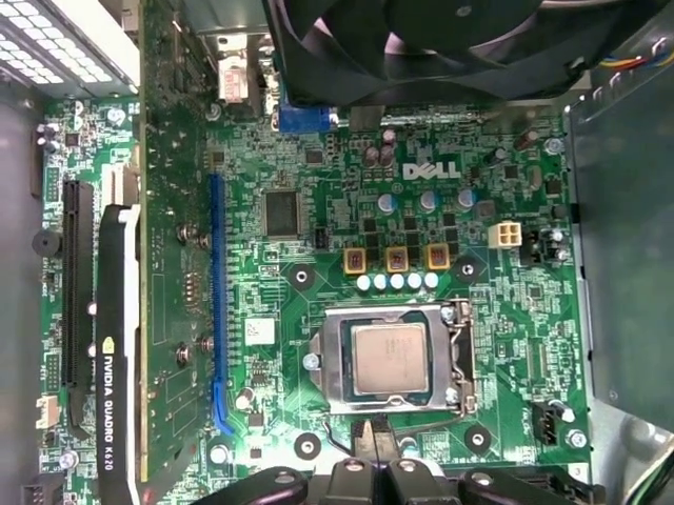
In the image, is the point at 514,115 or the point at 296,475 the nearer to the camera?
the point at 296,475

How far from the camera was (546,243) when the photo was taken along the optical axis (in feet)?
0.602

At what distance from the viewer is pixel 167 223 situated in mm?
132

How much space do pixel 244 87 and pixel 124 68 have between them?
0.174 feet

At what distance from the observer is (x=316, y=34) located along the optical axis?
121 mm

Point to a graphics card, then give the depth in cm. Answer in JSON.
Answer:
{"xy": [117, 348], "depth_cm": 11.7}

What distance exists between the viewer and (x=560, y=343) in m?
0.187

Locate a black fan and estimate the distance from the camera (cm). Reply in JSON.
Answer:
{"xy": [421, 43], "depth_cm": 10.8}

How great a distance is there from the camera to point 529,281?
189 millimetres

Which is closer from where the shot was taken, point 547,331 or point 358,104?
point 358,104

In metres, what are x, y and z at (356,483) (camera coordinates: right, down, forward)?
(0.004, 0.053, 0.097)

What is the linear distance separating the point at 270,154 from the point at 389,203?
0.196 ft

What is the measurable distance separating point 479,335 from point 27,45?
21.6 centimetres

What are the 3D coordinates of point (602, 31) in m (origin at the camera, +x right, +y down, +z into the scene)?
(0.073, -0.062, 0.113)

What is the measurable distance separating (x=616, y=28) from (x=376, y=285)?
0.384 ft

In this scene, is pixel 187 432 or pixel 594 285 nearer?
pixel 187 432

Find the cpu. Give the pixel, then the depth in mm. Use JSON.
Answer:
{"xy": [390, 359], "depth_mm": 180}

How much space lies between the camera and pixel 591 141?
7.40 inches

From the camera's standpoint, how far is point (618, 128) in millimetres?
169

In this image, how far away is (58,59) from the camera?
0.164m
